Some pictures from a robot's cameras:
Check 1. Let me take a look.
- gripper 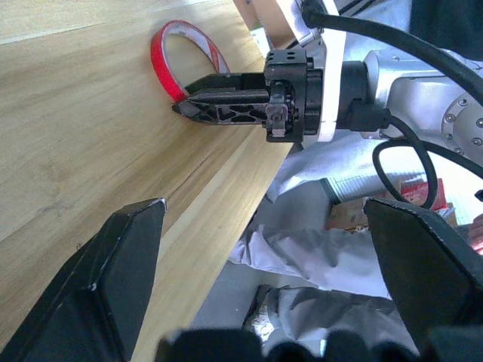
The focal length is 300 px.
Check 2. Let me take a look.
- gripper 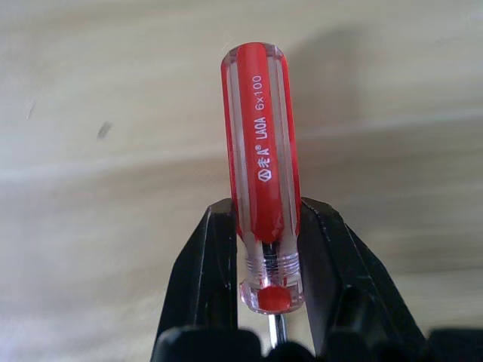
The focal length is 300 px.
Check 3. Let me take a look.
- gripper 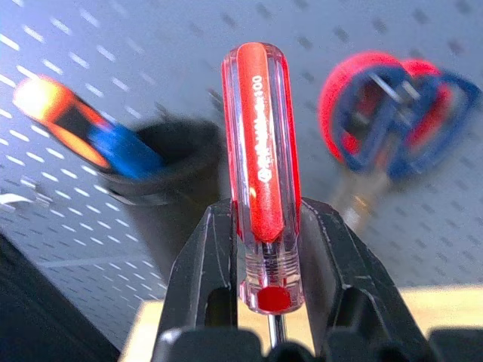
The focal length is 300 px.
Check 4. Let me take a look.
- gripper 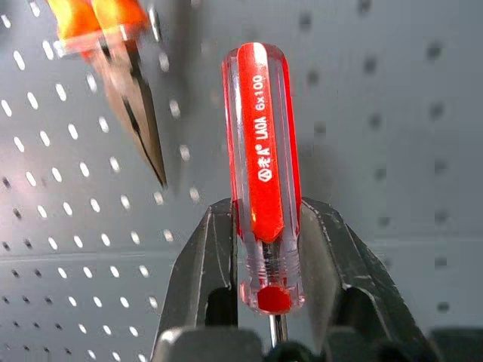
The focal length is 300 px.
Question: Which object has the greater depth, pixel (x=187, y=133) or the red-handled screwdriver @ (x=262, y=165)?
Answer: Pixel (x=187, y=133)

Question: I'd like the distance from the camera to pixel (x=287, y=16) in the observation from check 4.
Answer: 150 mm

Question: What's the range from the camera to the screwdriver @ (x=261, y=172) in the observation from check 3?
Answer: 91 mm

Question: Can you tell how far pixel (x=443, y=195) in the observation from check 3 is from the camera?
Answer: 295 mm

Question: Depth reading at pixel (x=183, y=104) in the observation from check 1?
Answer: 221 mm

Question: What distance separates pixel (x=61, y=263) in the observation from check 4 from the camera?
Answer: 245 mm

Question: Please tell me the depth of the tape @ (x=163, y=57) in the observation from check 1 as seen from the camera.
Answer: 221 mm

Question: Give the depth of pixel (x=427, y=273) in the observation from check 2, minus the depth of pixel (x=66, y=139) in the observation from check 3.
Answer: -73 mm

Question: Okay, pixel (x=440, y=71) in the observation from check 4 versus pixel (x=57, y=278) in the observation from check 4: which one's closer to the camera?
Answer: Pixel (x=440, y=71) in the observation from check 4

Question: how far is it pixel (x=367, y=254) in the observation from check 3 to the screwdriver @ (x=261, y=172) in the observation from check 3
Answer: 37 mm

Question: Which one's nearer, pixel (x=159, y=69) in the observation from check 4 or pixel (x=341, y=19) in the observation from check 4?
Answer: Pixel (x=341, y=19) in the observation from check 4

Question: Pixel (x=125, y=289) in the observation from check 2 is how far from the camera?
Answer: 128 mm

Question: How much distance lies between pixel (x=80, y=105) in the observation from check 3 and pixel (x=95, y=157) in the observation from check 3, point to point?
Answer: 32 mm

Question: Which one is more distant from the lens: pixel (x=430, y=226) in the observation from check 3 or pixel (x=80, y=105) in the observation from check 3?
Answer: Pixel (x=430, y=226) in the observation from check 3

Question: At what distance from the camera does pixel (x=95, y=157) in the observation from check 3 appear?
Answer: 185 mm

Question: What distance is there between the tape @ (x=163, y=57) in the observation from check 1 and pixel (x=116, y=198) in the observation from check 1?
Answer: 116 mm

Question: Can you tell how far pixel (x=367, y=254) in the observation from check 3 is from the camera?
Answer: 71 mm

